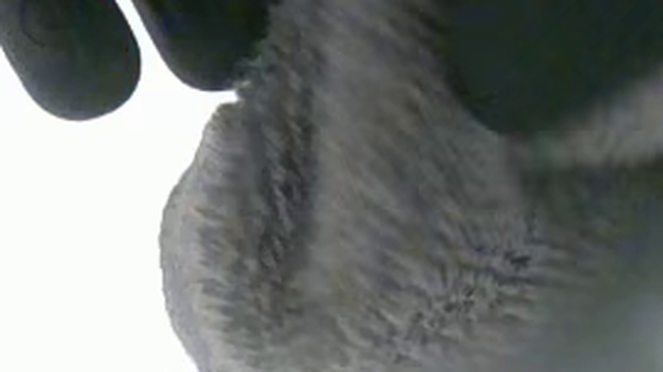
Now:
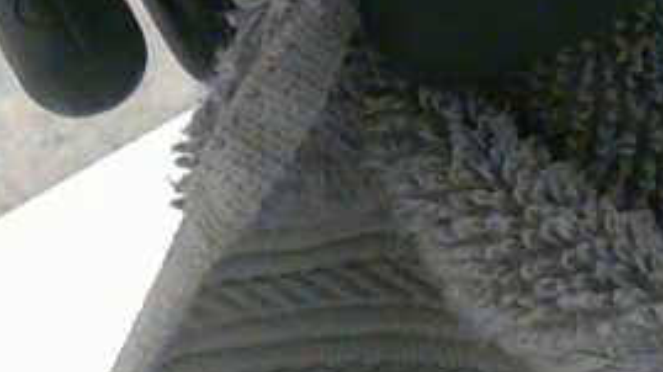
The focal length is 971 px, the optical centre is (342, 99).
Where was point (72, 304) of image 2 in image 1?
out of view
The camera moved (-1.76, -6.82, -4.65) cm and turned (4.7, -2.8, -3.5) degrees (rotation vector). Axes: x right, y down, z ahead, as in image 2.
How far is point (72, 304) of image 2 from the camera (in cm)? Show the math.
In image 1: out of view, so can't triangulate
Depth: about 54.5 cm
